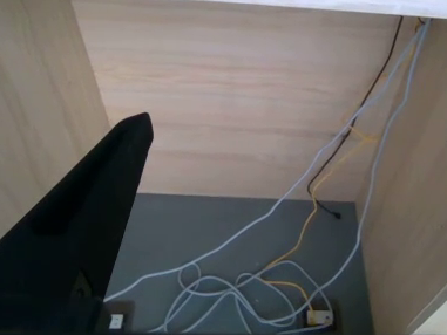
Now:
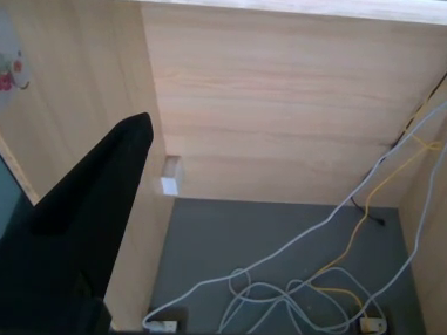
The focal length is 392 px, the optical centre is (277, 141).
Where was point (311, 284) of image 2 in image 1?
[260, 277]
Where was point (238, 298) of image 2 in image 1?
[186, 291]
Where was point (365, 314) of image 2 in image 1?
[310, 306]
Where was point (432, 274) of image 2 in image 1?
[377, 267]
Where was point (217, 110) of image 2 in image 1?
[161, 104]
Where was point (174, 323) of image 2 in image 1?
[120, 316]
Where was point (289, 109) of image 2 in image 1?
[231, 102]
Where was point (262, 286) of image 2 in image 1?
[211, 279]
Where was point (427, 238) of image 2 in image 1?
[374, 231]
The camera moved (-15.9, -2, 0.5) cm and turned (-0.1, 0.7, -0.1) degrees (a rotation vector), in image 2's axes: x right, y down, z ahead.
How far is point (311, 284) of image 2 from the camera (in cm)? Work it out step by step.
In image 1: (260, 277)
Lens distortion: small
Without the rotation = (260, 277) rotated by (0.1, -0.7, 0.1) degrees = (255, 276)
Disparity in x = 255 - 311 = -56 px
Pixels from centre = 255 - 277 = -22 px
Depth = (focal length * move right - pixels from centre * move ahead) / disparity = (392 * (-15.9) - (-22) * 0.5) / (-56) = (-6232.8 - (-11)) / (-56) = -6221.8 / (-56) = 111.1 cm
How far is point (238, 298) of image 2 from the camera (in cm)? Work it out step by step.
In image 1: (186, 291)
Lens distortion: small
Without the rotation = (186, 291) rotated by (0.1, -0.7, 0.1) degrees = (181, 290)
Disparity in x = 181 - 238 = -57 px
Pixels from centre = 181 - 277 = -96 px
Depth = (focal length * move right - pixels from centre * move ahead) / disparity = (392 * (-15.9) - (-96) * 0.5) / (-57) = (-6232.8 - (-48)) / (-57) = -6184.8 / (-57) = 108.5 cm
